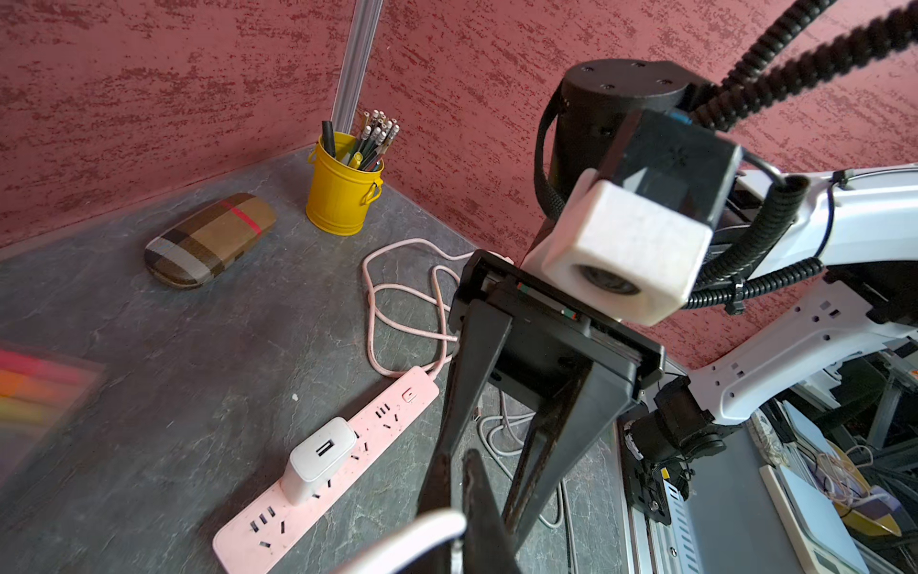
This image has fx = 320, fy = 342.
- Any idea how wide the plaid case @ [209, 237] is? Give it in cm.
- Looks like 7.1 cm.
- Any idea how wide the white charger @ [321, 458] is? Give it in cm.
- Looks like 3.2 cm.
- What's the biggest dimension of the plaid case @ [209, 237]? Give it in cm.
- Best guess, 15.4 cm.
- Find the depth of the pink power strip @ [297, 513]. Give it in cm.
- Estimated at 25.6 cm.
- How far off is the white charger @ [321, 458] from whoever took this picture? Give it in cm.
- About 23.6 cm from the camera.
